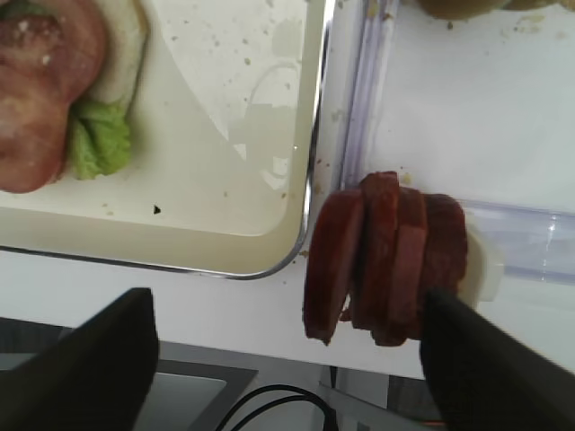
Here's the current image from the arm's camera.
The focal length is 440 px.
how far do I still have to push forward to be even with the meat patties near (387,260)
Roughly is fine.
3 centimeters
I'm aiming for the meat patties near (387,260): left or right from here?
right
